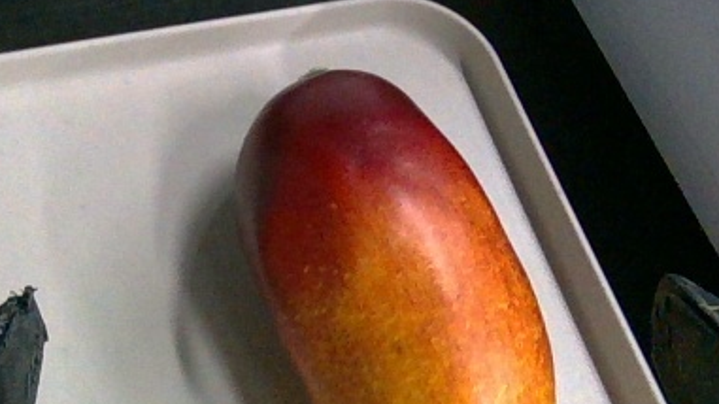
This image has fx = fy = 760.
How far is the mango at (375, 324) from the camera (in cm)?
16.4
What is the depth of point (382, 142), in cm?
17.1
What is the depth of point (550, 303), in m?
0.213
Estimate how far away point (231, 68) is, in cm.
24.6
